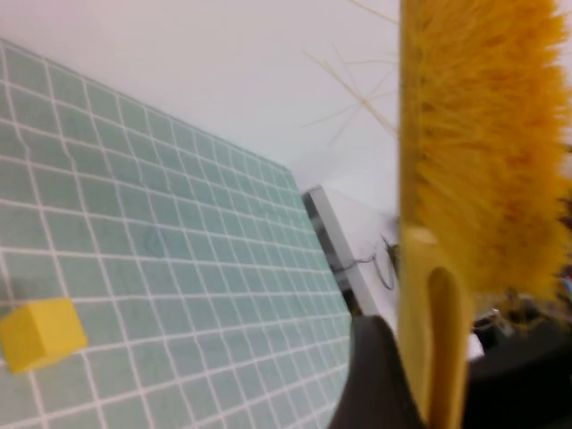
depth reading for the spot at pixel (356, 387):
8.3 cm
direct distance the spot at pixel (127, 390)–the spot at pixel (280, 71):
42.1 cm
the spot at pixel (280, 71) depth estimate:
68.3 cm
measured depth of the spot at pixel (14, 260):
42.8 cm
which nearer the spot at pixel (371, 352) or the spot at pixel (127, 390):
The spot at pixel (371, 352)
